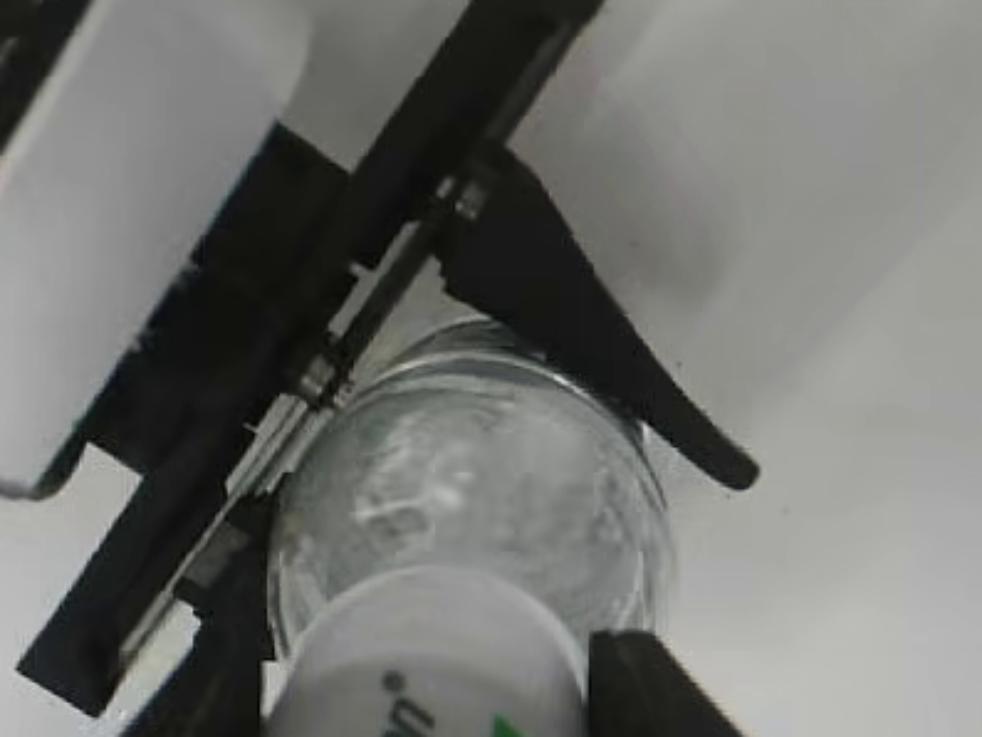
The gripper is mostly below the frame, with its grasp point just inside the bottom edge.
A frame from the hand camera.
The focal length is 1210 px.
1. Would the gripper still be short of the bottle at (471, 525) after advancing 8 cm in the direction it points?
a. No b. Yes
a
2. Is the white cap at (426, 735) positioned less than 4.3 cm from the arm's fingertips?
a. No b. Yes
b
